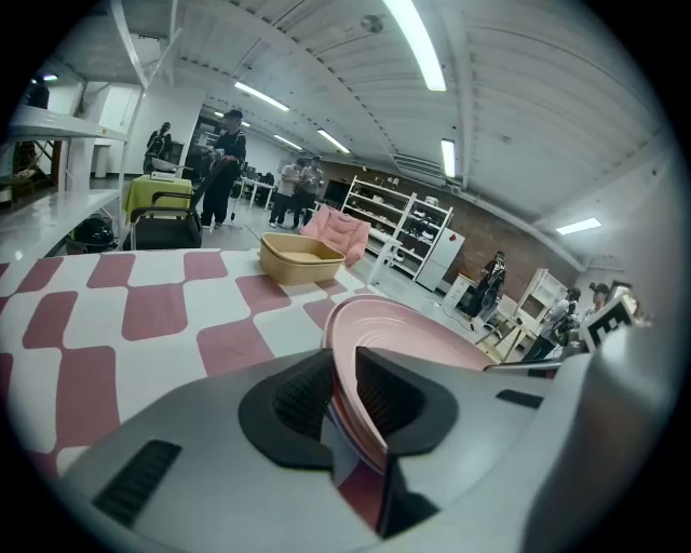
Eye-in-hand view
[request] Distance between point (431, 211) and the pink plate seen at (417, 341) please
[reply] about 4.44 m
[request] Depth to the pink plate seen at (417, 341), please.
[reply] about 0.17 m
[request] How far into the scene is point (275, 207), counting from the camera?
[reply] about 3.16 m
